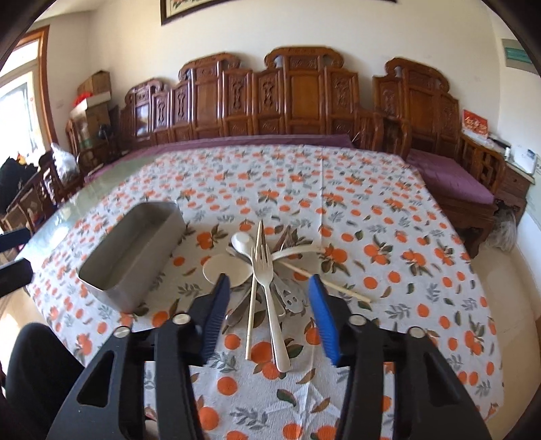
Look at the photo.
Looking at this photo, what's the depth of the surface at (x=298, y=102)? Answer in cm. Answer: 116.1 cm
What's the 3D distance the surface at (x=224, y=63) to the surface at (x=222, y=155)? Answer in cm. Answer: 103.2 cm
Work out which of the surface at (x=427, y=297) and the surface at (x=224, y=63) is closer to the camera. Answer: the surface at (x=427, y=297)
